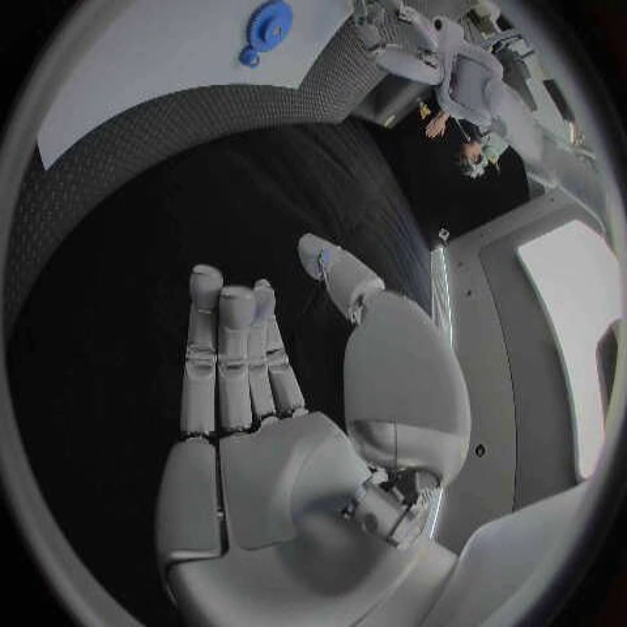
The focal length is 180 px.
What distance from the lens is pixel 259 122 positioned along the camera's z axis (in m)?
0.265
